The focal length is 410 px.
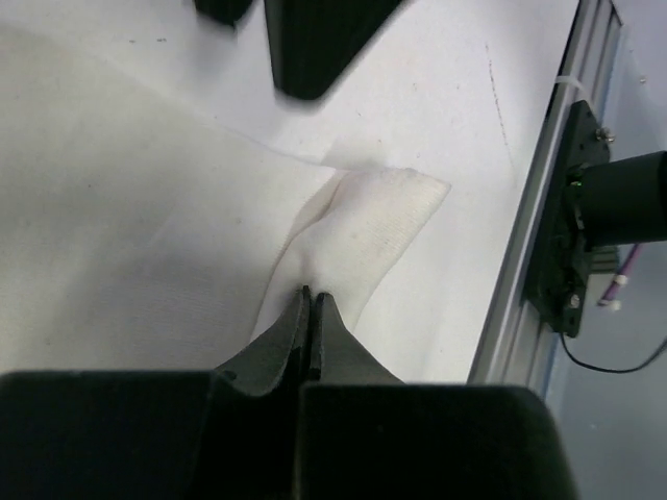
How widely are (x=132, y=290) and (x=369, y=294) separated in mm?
86

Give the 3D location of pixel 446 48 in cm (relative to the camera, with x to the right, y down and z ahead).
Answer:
(7.0, -12.5, 24.8)

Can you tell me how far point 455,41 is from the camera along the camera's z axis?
255 mm

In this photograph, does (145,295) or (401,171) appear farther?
(401,171)

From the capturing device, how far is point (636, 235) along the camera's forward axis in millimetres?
280

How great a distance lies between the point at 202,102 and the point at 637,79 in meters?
0.55

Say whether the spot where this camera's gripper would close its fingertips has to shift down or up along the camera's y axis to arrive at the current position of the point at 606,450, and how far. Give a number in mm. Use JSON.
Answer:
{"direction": "down", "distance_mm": 145}

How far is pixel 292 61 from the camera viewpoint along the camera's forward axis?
84 millimetres

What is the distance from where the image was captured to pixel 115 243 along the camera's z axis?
0.13m

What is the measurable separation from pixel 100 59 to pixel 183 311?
8.5cm

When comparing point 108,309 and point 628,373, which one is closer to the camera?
point 108,309

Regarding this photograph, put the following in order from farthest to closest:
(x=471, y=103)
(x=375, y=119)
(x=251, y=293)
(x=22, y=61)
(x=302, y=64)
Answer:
(x=471, y=103), (x=375, y=119), (x=251, y=293), (x=22, y=61), (x=302, y=64)

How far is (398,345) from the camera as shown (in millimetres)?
199

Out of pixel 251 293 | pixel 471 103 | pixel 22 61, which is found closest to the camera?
pixel 22 61

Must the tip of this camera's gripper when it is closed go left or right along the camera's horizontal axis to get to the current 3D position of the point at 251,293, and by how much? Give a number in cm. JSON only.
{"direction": "left", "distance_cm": 2.4}

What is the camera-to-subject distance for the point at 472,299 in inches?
9.49

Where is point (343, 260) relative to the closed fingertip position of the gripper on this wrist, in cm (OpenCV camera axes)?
(1.0, -1.5, 0.5)

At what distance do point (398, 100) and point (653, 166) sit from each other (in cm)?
18.8

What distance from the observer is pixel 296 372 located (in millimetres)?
79

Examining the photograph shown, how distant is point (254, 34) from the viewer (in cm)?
16.4

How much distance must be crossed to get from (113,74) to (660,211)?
1.030 ft

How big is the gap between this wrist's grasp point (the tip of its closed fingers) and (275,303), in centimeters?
1.5

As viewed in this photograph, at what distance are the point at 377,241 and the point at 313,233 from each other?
0.083 ft

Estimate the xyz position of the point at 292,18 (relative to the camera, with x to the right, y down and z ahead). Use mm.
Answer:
(-7, -44, 76)

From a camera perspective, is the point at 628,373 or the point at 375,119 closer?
the point at 375,119

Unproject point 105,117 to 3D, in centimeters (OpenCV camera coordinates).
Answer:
(-7.1, -4.3, 12.8)

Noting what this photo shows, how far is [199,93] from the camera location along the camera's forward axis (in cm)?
14.7
